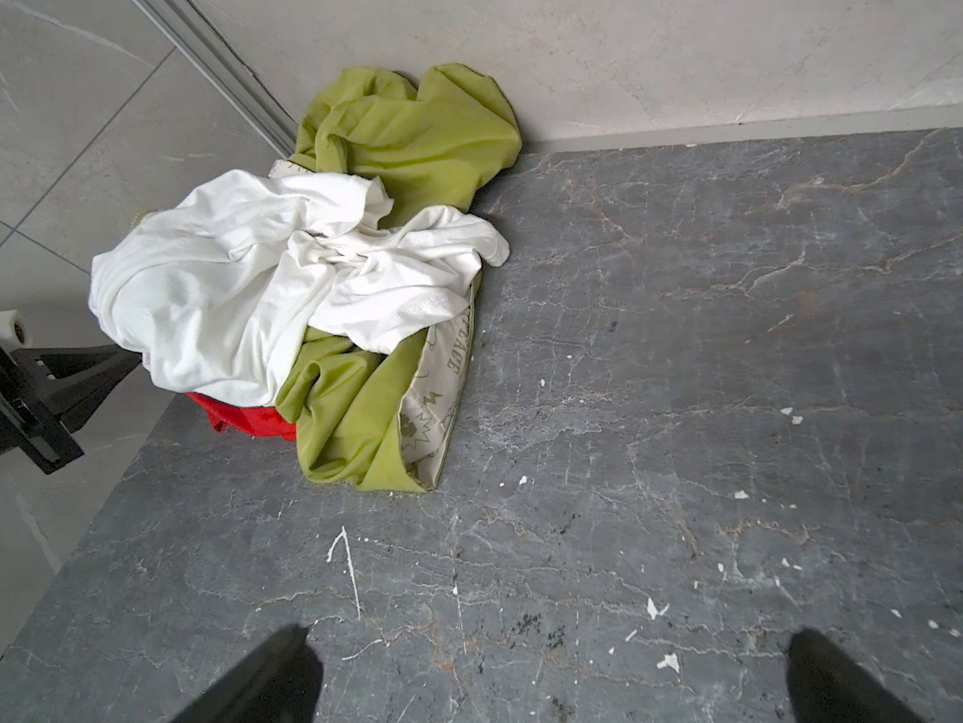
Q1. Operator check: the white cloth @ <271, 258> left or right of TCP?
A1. left

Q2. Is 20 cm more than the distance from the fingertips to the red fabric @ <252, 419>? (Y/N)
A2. N.

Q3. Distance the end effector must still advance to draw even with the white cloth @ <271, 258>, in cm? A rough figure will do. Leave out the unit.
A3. 36

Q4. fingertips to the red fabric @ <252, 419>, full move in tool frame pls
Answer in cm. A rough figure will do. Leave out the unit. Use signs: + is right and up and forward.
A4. [-26, -14, 31]

